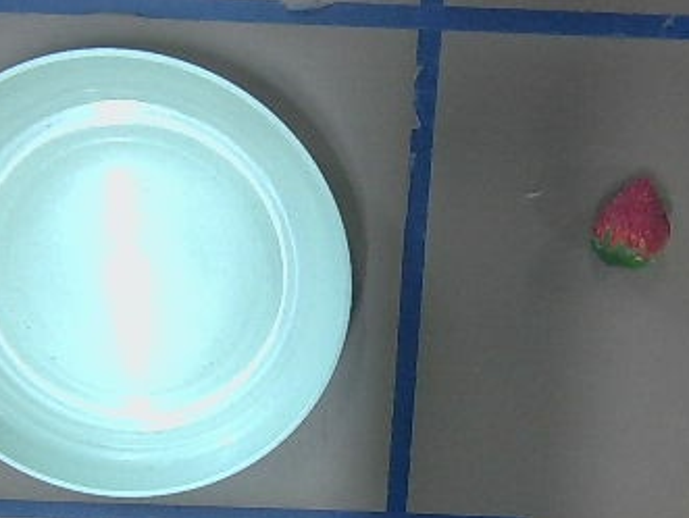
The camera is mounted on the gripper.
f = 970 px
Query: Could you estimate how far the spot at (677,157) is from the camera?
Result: about 42.7 centimeters
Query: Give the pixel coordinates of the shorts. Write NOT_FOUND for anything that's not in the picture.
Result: NOT_FOUND
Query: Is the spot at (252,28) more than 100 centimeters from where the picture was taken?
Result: no
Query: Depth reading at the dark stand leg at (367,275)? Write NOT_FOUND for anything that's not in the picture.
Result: NOT_FOUND
